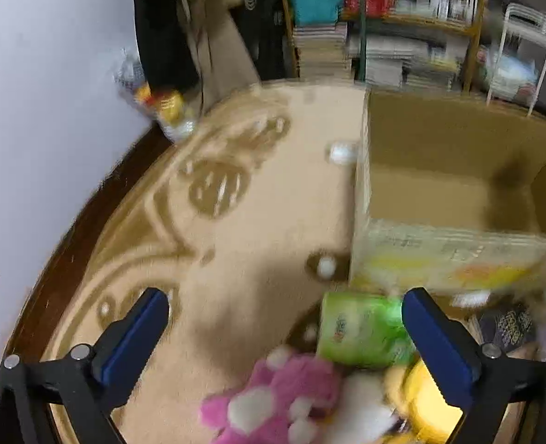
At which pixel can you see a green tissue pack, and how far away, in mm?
[364, 333], 193 mm

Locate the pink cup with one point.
not in the image

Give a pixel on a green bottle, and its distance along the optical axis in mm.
not found

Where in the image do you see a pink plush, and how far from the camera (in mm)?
[271, 407], 164 mm

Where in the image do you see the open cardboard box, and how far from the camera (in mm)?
[466, 250], 147 mm

